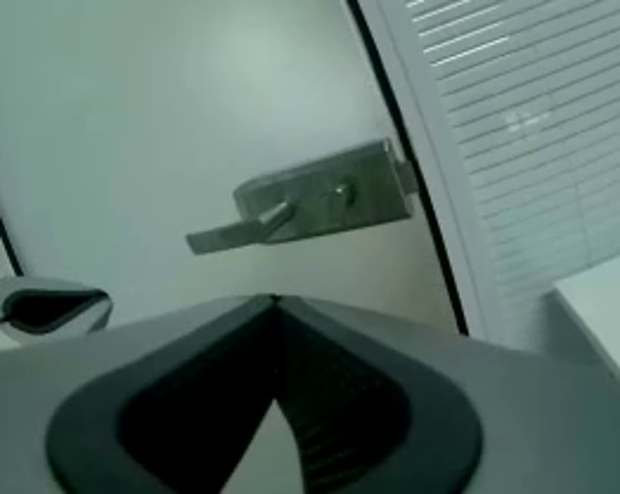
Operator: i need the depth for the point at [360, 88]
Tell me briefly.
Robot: Roughly 431mm from the viewpoint.
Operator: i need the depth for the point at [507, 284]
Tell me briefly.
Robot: Roughly 501mm from the viewpoint.
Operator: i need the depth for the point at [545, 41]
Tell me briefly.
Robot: Roughly 360mm from the viewpoint.
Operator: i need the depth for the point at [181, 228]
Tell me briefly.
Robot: Roughly 566mm from the viewpoint.
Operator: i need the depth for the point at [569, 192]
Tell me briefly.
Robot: Roughly 437mm from the viewpoint.
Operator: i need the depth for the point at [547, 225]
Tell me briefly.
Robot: Roughly 460mm from the viewpoint.
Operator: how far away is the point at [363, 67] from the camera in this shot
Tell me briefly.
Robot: Estimated at 418mm.
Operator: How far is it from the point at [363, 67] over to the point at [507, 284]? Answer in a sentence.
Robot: It comes to 366mm.
